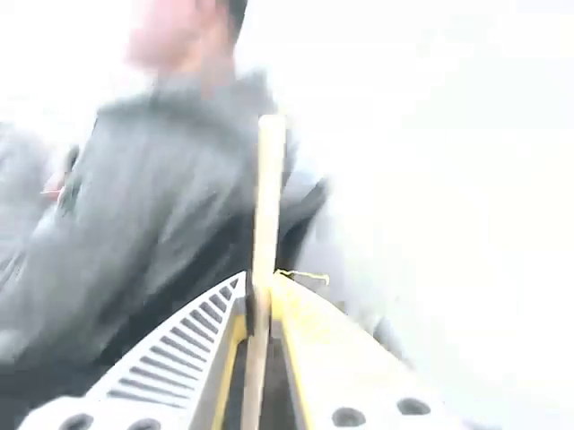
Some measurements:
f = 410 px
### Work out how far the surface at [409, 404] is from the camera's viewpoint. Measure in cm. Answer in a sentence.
The distance between the camera and the surface at [409, 404] comes out to 7.6 cm.

